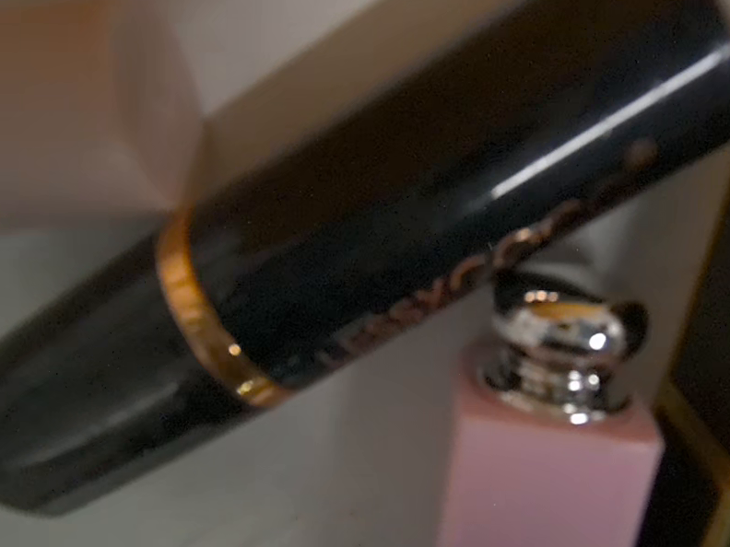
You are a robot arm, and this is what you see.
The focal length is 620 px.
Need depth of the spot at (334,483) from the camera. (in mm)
77 millimetres.
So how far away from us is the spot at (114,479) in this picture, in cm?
6.5 centimetres.
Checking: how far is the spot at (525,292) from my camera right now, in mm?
55 millimetres.
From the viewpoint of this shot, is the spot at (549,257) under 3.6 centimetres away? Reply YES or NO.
NO.
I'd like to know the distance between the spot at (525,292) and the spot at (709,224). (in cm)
2.3 centimetres.
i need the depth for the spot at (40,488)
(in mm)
64 millimetres.
